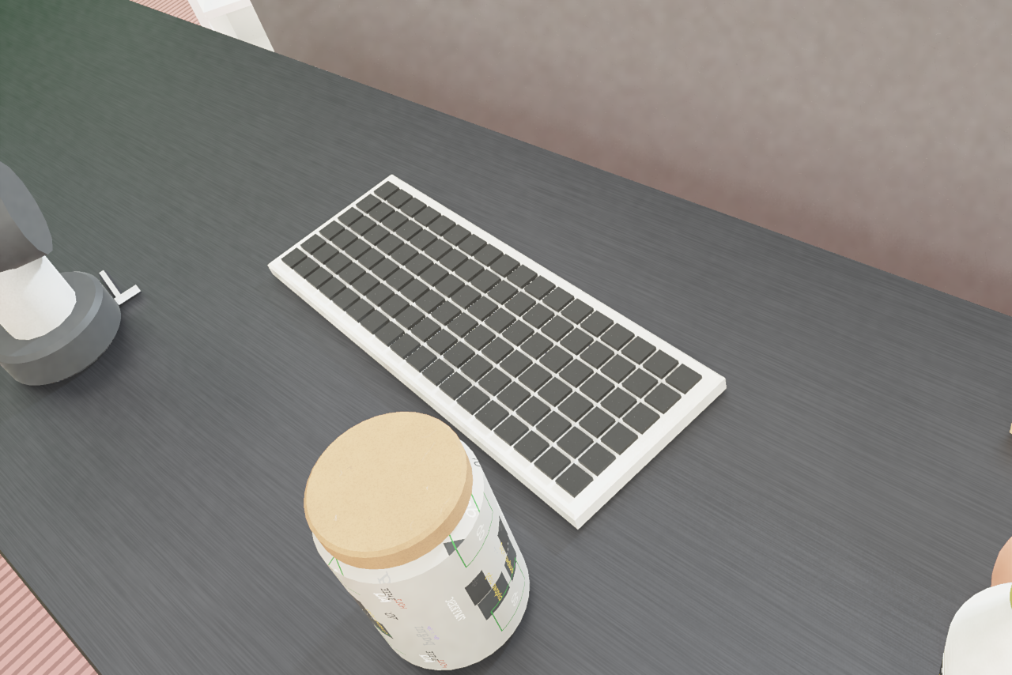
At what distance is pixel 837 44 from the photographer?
87.4 cm

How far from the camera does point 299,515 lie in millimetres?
614

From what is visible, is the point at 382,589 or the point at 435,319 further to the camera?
the point at 435,319

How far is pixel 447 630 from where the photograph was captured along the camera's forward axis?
48.2 cm

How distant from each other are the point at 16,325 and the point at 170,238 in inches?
6.30

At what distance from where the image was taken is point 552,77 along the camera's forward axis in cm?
119.6

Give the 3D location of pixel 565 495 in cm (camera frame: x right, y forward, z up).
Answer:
(3.5, 55.9, -9.1)

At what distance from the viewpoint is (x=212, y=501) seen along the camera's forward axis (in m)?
0.639

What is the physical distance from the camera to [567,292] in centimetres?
66.3

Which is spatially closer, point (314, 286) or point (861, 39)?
point (314, 286)

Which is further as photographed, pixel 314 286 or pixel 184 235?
pixel 184 235

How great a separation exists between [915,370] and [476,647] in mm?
304

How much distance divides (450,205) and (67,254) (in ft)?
1.192

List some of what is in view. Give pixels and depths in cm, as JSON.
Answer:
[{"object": "keyboard", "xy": [500, 345], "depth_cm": 64.5}]

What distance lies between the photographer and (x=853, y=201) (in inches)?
39.10

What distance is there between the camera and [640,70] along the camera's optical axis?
1078 mm

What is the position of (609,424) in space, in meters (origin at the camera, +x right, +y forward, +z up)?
(0.063, 0.582, -0.053)

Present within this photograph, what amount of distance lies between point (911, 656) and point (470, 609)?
0.216m
